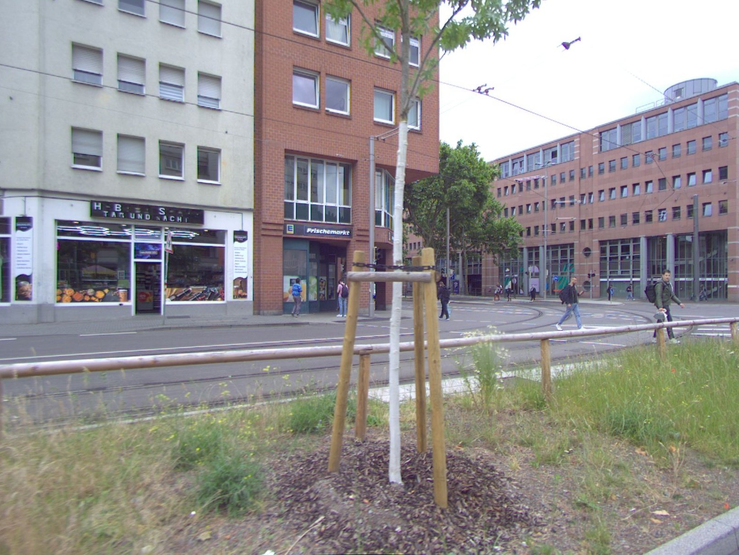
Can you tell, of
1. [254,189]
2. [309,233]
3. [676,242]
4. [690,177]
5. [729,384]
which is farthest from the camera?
[676,242]

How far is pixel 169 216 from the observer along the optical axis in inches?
715

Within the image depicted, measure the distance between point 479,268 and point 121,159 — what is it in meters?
61.3

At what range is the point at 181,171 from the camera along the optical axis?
60.5 ft

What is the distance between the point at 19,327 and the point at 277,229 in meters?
9.95

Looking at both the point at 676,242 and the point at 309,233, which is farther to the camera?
the point at 676,242

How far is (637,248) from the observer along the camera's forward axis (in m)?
51.0

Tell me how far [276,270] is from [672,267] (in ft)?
165

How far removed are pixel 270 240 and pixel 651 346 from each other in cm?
1659

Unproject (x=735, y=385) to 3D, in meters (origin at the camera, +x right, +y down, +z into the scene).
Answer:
(3.84, 1.09, 4.75)

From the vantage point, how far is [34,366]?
25.8 ft

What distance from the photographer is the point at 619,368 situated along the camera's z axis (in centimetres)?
492

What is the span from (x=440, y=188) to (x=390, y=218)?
4843cm

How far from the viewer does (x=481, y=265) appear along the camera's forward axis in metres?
72.2

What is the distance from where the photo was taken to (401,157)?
3.06m

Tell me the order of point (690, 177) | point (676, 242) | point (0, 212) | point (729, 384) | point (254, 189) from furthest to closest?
1. point (676, 242)
2. point (690, 177)
3. point (254, 189)
4. point (0, 212)
5. point (729, 384)

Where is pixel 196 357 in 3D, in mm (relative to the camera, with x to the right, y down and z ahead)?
(-3384, 1503, 8887)

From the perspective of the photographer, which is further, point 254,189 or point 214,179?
point 254,189

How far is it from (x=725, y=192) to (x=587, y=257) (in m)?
15.7

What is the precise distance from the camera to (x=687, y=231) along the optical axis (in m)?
44.7

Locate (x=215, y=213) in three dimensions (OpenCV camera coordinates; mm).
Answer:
(-6467, -2559, 19179)

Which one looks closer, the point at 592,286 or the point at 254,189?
the point at 254,189

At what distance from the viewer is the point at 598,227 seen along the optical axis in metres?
55.0
